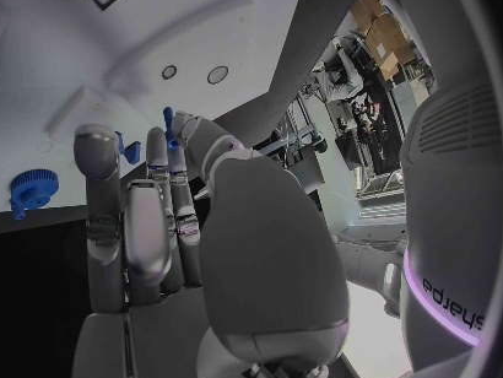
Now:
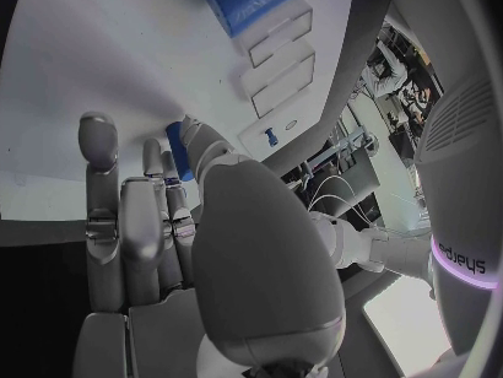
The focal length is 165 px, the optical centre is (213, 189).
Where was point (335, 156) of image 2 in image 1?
[282, 149]
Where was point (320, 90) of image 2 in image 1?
[273, 26]
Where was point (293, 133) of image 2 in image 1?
[227, 99]
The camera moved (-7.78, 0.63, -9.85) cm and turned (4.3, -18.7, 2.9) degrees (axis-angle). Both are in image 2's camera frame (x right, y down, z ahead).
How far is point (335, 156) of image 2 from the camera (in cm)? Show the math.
Same point in image 1: (282, 149)
Lens distortion: too large to triangulate
Estimated depth ≈ 120.4 cm
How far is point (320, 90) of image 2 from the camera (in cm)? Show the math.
Same point in image 1: (273, 26)
Lens distortion: too large to triangulate
Estimated depth ≈ 19.9 cm
